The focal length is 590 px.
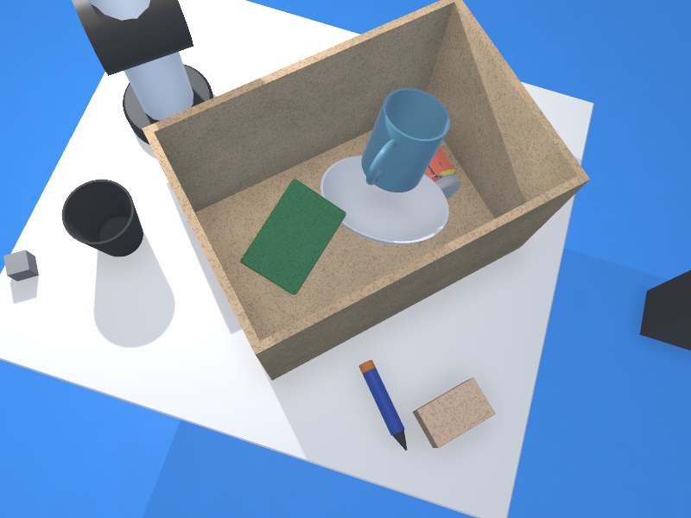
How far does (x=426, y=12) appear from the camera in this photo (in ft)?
2.18

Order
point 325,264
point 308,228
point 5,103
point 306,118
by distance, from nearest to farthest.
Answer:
1. point 308,228
2. point 306,118
3. point 325,264
4. point 5,103

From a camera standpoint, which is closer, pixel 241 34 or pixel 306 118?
pixel 306 118

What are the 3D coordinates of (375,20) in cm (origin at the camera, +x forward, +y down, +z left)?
(169.4, -68.0, -8.5)

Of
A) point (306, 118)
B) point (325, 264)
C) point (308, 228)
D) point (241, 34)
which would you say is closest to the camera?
point (308, 228)

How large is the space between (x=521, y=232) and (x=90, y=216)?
1.768 ft

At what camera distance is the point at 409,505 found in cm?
131.0

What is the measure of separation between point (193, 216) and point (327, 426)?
0.32 meters

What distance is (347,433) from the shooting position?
2.410 feet

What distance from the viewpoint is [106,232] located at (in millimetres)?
793

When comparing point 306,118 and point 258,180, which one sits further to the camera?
point 258,180

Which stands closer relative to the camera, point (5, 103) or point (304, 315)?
point (304, 315)

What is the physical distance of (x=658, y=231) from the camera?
1538 millimetres

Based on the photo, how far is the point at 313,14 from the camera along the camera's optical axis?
1.69m

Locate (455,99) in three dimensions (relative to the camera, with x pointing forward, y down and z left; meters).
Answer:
(0.773, -0.207, -0.143)

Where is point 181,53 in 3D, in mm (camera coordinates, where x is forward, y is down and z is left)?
(888, -307, 244)

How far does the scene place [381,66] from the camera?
71.5cm

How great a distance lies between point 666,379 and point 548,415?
308mm

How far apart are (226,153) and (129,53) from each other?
149mm

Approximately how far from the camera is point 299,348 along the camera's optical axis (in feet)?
2.07

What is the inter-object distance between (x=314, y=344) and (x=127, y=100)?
440 mm

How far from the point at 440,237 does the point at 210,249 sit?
0.36 meters

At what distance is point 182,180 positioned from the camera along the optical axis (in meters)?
0.72
